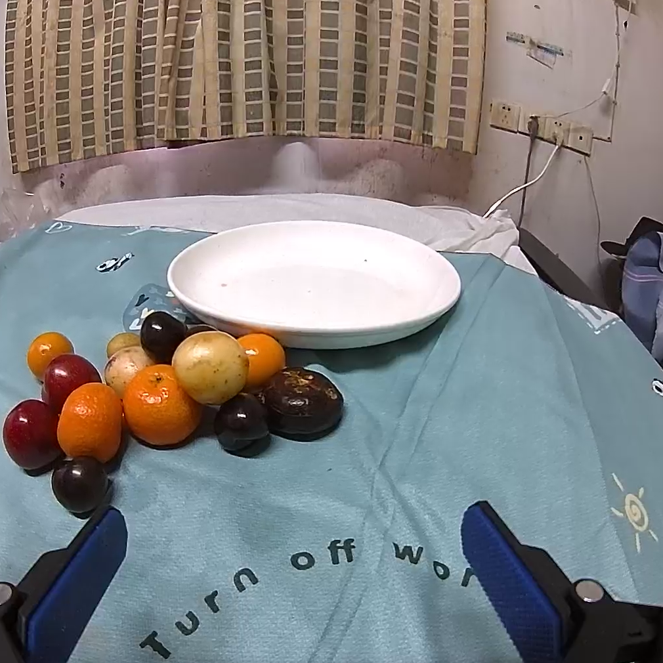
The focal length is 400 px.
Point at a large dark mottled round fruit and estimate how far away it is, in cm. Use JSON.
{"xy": [302, 400], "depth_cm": 21.9}
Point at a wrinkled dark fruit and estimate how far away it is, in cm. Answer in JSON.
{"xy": [241, 423], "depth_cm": 20.4}
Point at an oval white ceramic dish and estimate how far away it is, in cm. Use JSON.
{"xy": [314, 284], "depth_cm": 37.1}
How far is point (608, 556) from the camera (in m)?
0.133
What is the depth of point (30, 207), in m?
0.977
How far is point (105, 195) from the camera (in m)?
1.126
